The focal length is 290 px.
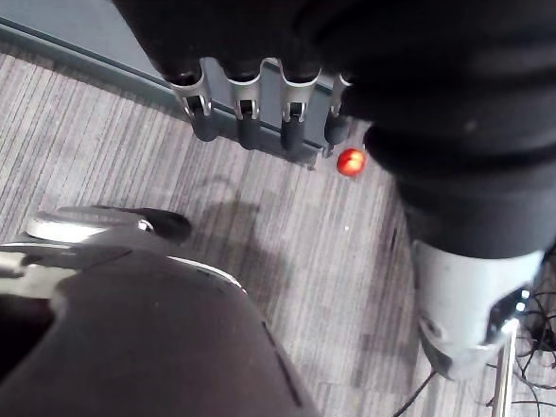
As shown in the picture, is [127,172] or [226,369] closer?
[226,369]

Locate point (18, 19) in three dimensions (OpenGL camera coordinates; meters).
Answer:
(-0.352, 0.256, -0.388)

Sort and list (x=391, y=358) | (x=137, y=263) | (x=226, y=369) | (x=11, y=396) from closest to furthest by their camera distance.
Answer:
1. (x=11, y=396)
2. (x=226, y=369)
3. (x=137, y=263)
4. (x=391, y=358)

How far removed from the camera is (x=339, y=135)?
16.3 centimetres

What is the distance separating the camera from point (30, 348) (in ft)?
0.29

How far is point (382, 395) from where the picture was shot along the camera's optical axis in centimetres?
66.2

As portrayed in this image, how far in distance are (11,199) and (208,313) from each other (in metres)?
0.55

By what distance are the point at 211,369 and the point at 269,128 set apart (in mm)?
418

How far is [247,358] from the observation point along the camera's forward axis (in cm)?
11.5

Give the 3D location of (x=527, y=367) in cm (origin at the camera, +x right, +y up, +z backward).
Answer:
(66.7, -42.5, -74.8)

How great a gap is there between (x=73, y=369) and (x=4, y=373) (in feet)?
0.05

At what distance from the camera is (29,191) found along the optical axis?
49.7 cm

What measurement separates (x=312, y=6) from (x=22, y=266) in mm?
179

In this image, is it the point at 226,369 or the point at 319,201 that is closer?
the point at 226,369

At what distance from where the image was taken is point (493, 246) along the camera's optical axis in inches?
2.74

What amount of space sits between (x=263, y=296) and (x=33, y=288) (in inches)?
19.71

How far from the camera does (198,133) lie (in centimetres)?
16.0

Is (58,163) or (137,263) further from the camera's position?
(58,163)

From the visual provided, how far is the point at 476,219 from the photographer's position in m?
0.07

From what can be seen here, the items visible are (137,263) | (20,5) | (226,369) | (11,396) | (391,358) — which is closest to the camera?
(11,396)

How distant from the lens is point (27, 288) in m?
0.12

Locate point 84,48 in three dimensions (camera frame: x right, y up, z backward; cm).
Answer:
(-27.1, 22.4, -40.8)

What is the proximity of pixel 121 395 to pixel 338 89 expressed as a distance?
0.12 m
